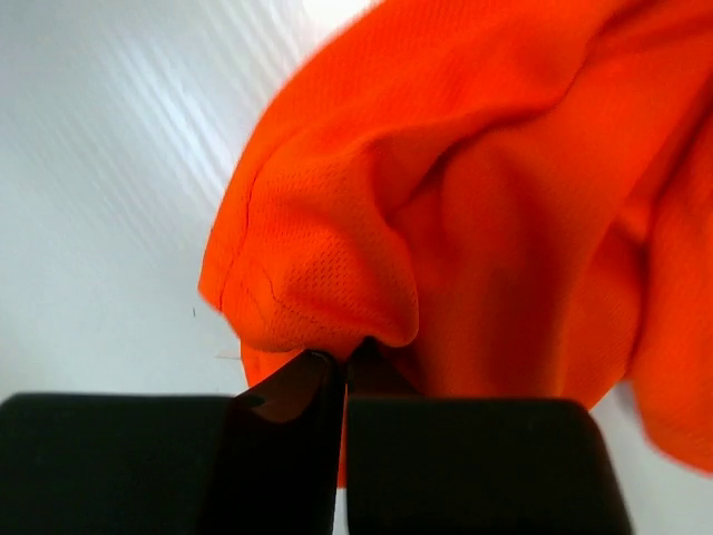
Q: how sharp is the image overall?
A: a bit soft and blurry
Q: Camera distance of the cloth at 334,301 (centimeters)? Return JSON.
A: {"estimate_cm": 11.0}
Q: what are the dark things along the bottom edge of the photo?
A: they're the black fingers of the gripper.
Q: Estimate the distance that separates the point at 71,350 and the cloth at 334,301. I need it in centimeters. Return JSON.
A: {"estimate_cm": 14.2}
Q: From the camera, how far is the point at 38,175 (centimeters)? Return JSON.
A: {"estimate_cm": 15.8}
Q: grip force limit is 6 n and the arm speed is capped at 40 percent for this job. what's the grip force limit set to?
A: the grip force limit is 6 n.
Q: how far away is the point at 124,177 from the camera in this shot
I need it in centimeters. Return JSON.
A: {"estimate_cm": 15.5}
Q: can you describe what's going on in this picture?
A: a dark gripper at the bottom of the view is at the edge of a bunched-up piece of bright orange-red fabric. the fabric lies in loose folds on a pale, whitish surface with some streaky reflections.
